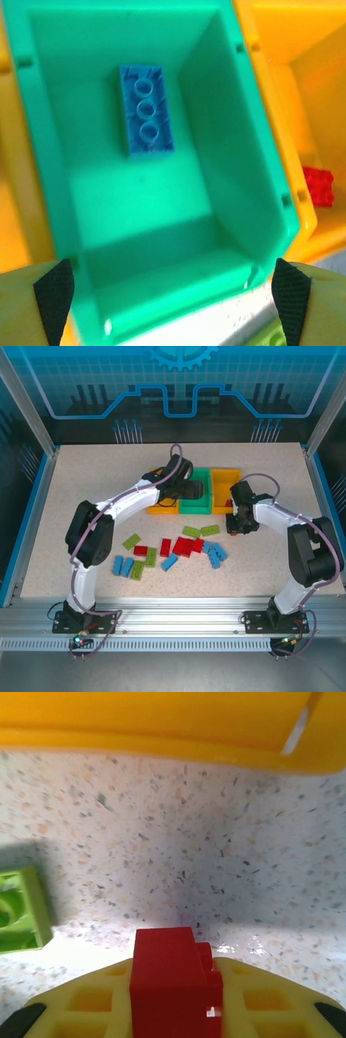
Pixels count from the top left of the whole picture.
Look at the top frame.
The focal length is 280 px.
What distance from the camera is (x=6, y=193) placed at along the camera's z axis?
0.177 meters

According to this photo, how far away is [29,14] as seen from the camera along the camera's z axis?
0.126m

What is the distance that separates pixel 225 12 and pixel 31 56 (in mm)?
107

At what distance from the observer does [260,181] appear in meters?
0.157

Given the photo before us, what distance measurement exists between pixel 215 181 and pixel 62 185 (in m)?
0.116

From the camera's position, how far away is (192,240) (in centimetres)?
21.0

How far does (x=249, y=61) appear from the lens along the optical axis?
15.8 centimetres

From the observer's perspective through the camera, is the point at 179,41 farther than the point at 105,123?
No

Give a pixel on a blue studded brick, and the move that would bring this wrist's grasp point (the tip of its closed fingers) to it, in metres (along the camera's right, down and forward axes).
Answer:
(145, 110), offset (-0.019, -0.078, 0.101)

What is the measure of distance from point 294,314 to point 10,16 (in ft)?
0.517

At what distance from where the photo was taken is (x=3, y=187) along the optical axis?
177 mm

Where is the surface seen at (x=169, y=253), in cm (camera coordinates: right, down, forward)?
(-0.3, 5.8, 20.2)

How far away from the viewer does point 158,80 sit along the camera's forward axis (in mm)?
200

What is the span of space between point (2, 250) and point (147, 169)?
107mm

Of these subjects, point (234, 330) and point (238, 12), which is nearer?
point (238, 12)

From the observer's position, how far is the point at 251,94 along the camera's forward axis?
0.155 meters

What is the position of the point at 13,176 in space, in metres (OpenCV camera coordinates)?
(-0.065, 0.001, 0.113)

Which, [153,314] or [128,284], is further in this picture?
[128,284]

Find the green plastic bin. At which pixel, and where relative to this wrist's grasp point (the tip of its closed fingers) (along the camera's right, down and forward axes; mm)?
(47,144), offset (-53, -46, 24)
